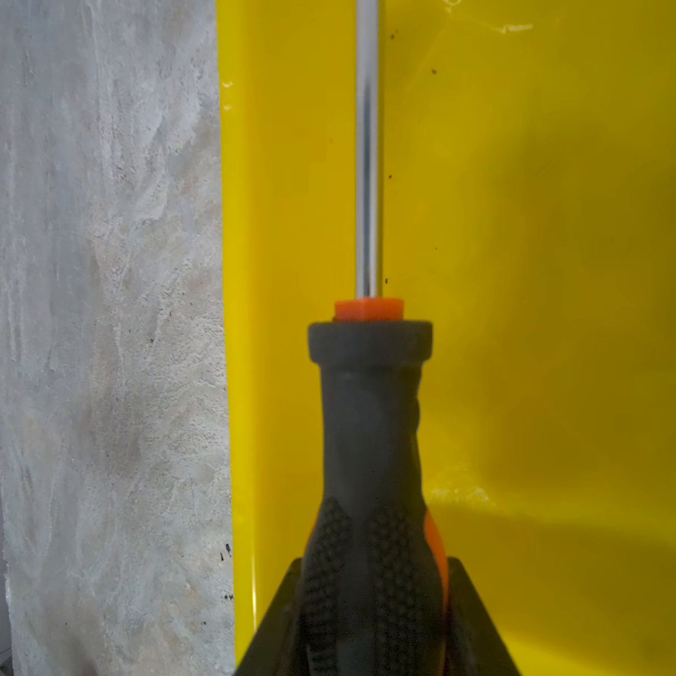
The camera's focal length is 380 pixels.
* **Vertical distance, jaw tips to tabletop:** 62 mm
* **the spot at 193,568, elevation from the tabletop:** 0 mm
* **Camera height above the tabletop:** 139 mm
